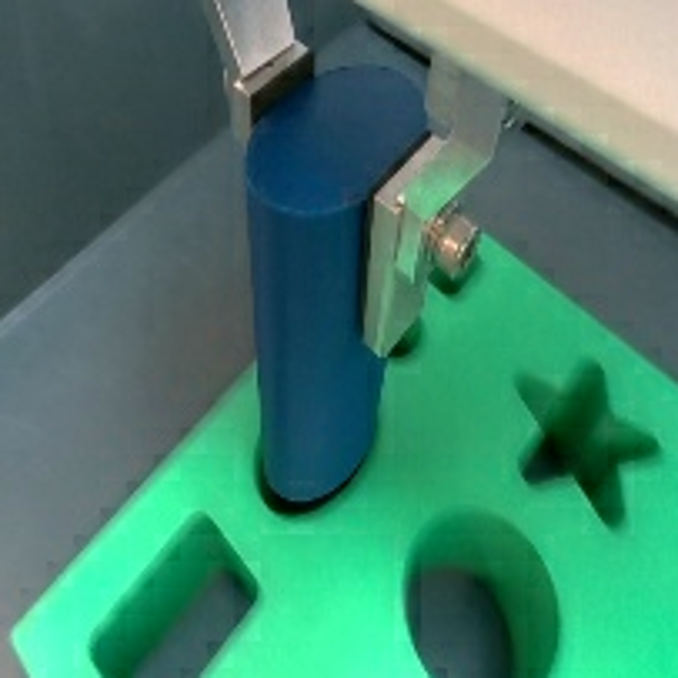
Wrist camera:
The spot at 65,225 sits 297 mm from the camera.
In this image, the depth of the spot at 375,212 is roughly 115 mm.
By my estimate, the spot at 48,212 is 288 mm from the camera.
From where the picture was taken, the spot at 145,288 is about 299 mm away.
distance from the spot at 502,412 to the spot at 375,212 is roughly 122 mm
The camera is separated from the spot at 502,412 by 213 mm.
The spot at 225,475 appears at a camera distance of 196 mm.
The camera sees the spot at 382,485 at a depth of 197 mm.
